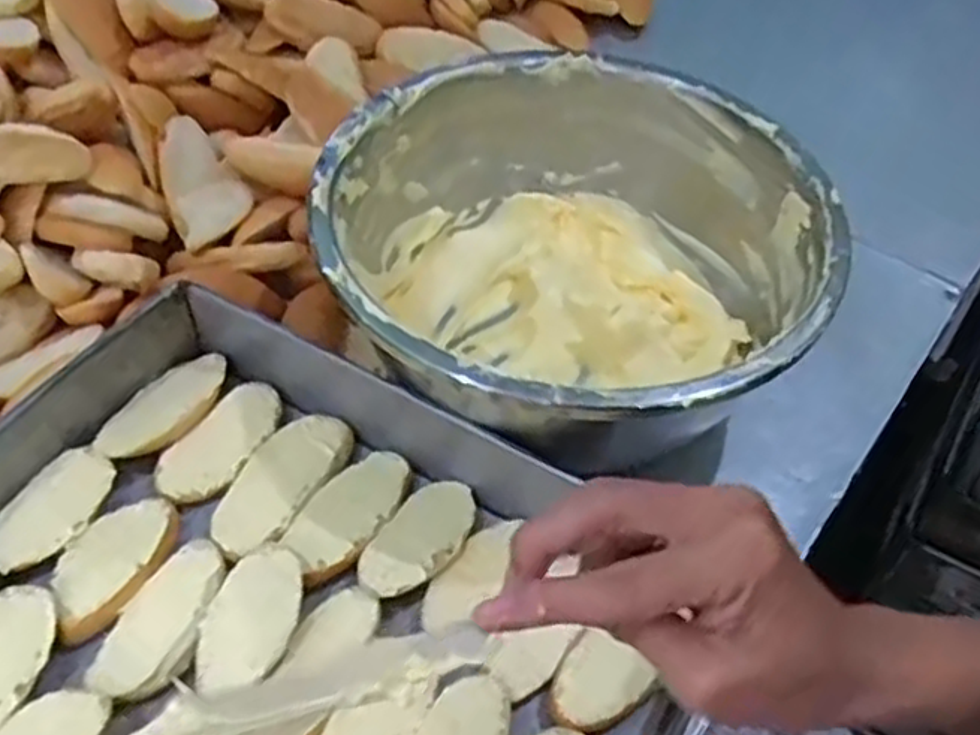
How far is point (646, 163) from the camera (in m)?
0.493
